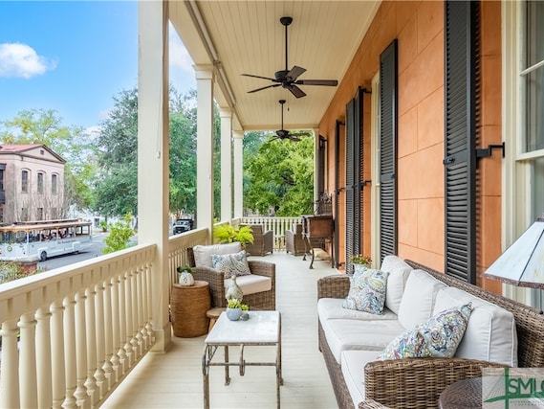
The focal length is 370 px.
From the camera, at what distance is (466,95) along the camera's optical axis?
2242mm

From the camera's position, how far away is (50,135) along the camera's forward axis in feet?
5.52

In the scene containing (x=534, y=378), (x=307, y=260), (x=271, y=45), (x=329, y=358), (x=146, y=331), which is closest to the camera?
(x=534, y=378)

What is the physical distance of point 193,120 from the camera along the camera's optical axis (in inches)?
315

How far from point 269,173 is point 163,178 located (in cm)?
1088

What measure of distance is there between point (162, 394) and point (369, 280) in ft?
5.60

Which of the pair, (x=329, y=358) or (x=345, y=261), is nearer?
(x=329, y=358)

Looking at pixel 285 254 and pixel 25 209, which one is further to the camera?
pixel 285 254

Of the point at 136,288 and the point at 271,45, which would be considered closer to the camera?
the point at 136,288

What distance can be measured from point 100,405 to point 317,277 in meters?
4.86

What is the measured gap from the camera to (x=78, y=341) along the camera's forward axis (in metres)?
2.08

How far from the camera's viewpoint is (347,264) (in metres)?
5.51

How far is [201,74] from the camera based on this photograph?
543 centimetres

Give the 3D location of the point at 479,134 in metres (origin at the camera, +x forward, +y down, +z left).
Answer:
(2.17, -0.42, -1.24)

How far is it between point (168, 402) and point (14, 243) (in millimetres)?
1537

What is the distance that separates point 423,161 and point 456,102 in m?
0.70

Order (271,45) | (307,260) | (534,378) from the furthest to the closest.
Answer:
(307,260) → (271,45) → (534,378)

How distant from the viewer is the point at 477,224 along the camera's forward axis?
217 centimetres

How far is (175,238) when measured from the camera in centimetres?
402

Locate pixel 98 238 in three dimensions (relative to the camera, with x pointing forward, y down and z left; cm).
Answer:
(237, 22, 112)

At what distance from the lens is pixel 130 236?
9.98ft

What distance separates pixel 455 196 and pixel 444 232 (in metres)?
0.33

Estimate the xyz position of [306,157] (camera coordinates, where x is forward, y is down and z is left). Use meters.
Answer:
(13.86, -1.78, -1.31)
